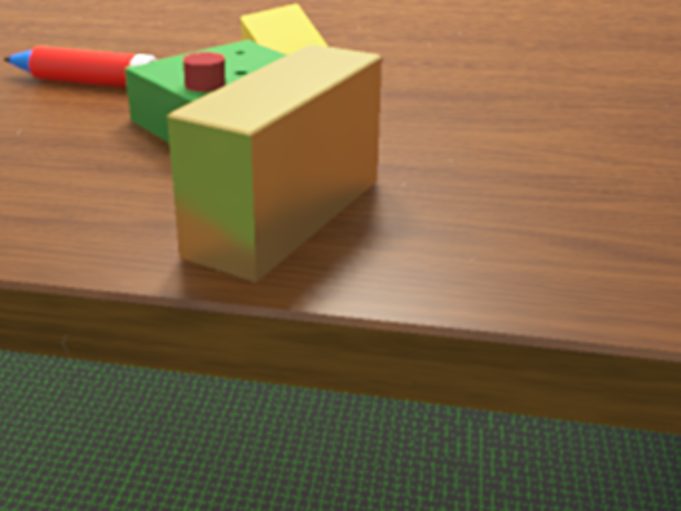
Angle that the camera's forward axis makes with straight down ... 59°
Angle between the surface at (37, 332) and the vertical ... 0°
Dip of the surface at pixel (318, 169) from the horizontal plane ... 90°
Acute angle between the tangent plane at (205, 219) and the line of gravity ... 0°
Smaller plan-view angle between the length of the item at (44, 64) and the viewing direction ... 75°
